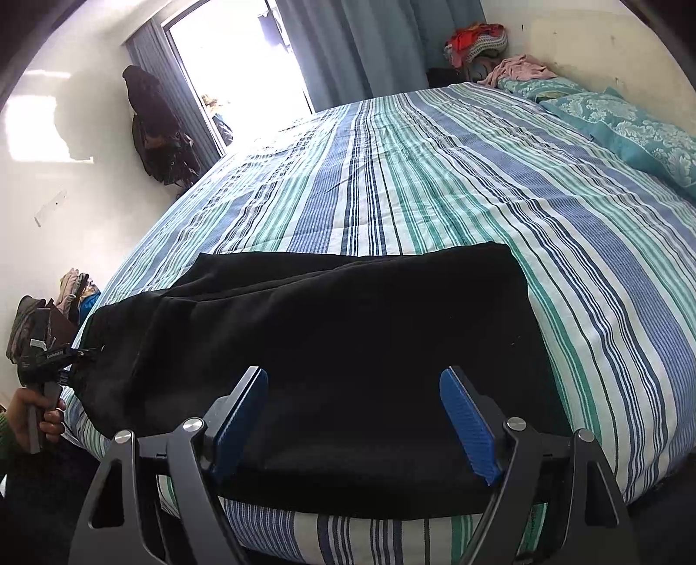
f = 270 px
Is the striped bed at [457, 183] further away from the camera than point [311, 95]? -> No.
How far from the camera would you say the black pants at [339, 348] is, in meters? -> 0.176m from the camera.
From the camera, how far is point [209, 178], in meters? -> About 0.888m from the camera.
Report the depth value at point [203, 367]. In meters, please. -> I'd estimate 0.196m.
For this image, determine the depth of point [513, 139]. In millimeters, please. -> Around 438mm.
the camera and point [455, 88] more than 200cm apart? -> No.
